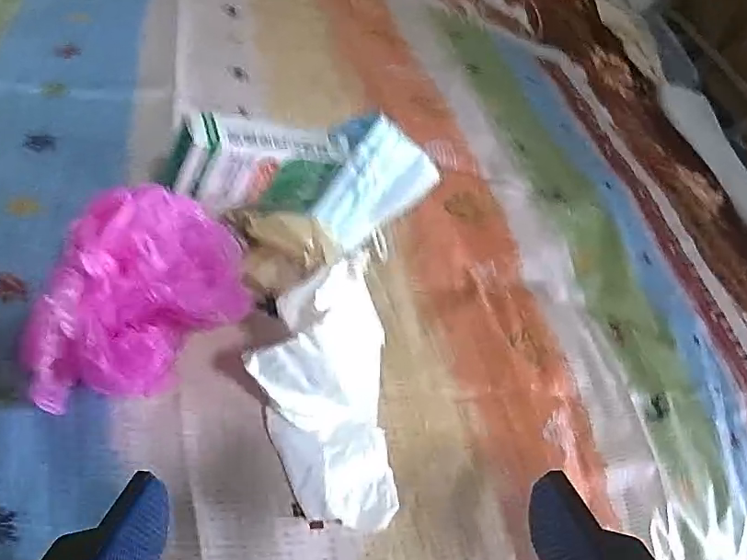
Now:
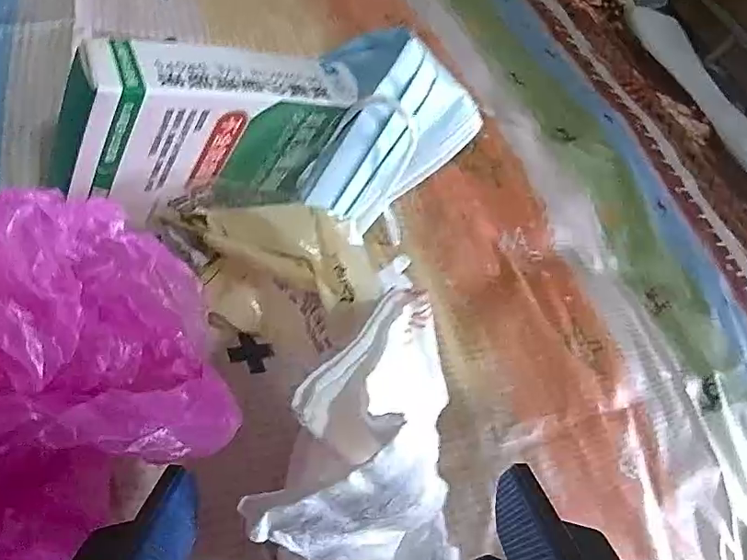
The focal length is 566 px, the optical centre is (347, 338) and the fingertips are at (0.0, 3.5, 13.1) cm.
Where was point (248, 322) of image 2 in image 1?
[269, 282]
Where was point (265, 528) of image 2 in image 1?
[256, 369]
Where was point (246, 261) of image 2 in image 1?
[270, 246]
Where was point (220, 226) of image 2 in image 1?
[256, 224]
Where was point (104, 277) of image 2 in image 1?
[189, 239]
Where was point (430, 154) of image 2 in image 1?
[399, 196]
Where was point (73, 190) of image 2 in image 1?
[176, 193]
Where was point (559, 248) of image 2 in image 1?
[526, 279]
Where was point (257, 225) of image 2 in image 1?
[277, 225]
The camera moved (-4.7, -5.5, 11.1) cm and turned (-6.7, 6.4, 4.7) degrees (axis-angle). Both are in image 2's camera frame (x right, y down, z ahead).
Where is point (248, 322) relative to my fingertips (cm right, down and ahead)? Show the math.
Same point in image 1: (269, 282)
Lens distortion: small
With the camera's turn undone = (269, 282) rotated by (6.7, -6.4, -4.7) degrees = (194, 222)
Disparity in y = 222 - 322 = -100 px
Pixels from centre = 222 - 338 = -116 px
Depth = (focal length · move down - pixels from centre · move ahead) / disparity = (566 · (-5.5) - (-116) · 11.1) / (-100) = (-3113 - (-1287.6)) / (-100) = -1825.4 / (-100) = 18.3 cm
Right of the camera = (x - centre x) · depth / focal length = (248 - 347) · 18.3 / 566 = -3.2 cm
Down from the camera = (y - centre y) · depth / focal length = (322 - 338) · 18.3 / 566 = -0.5 cm
From the fingertips = (right, down, depth) - fingertips = (-3.2, -0.5, 18.3) - (0.0, 3.5, 13.1) = (-3.2, -4.0, 5.2) cm
If I closed now, would that point be between the fingertips? no
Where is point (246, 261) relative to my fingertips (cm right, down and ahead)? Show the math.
Same point in image 1: (270, 246)
Lens distortion: small
With the camera's turn undone = (270, 246) rotated by (6.7, -6.4, -4.7) degrees = (191, 183)
Disparity in y = 183 - 261 = -78 px
Pixels from centre = 183 - 338 = -155 px
Depth = (focal length · move down - pixels from centre · move ahead) / disparity = (566 · (-5.5) - (-155) · 11.1) / (-78) = (-3113 - (-1720.5)) / (-78) = -1392.5 / (-78) = 17.9 cm
Right of the camera = (x - centre x) · depth / focal length = (246 - 347) · 17.9 / 566 = -3.2 cm
Down from the camera = (y - centre y) · depth / focal length = (261 - 338) · 17.9 / 566 = -2.4 cm
From the fingertips = (right, down, depth) - fingertips = (-3.2, -2.4, 17.9) - (0.0, 3.5, 13.1) = (-3.2, -5.9, 4.8) cm
If I closed now, would that point be between the fingertips? no
